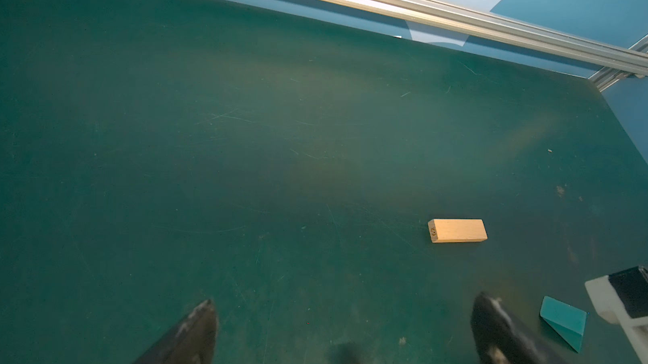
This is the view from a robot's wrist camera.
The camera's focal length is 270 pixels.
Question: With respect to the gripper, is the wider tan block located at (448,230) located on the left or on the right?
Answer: right

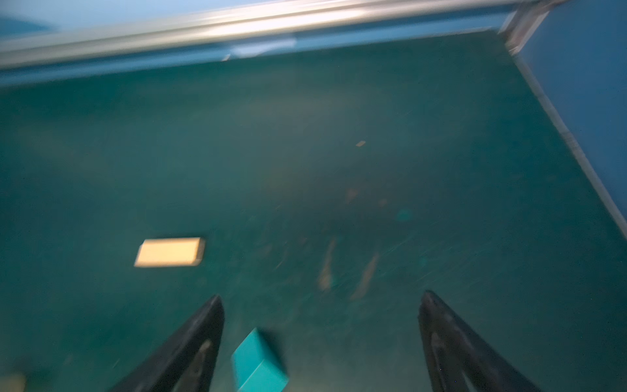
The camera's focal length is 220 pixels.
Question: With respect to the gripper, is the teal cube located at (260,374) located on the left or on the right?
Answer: left

